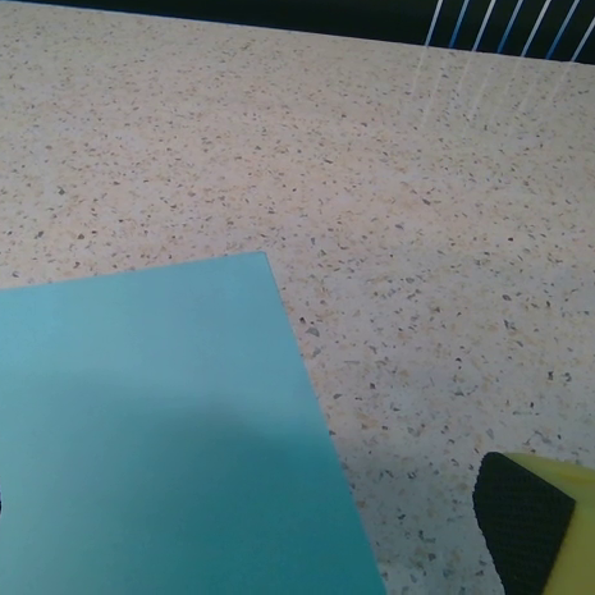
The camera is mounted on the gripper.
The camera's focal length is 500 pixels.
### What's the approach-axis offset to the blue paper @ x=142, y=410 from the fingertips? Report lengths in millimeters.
In the gripper's forward direction, the gap from the tips to the blue paper @ x=142, y=410 measures 79 millimeters.

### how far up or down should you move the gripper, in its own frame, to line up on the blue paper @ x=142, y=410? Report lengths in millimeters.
In the gripper's own frame, the vertical correction needed to align with the blue paper @ x=142, y=410 is 49 millimeters down.

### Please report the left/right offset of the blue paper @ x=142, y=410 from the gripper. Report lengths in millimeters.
With respect to the gripper tips, the lateral displacement of the blue paper @ x=142, y=410 is 33 millimeters left.

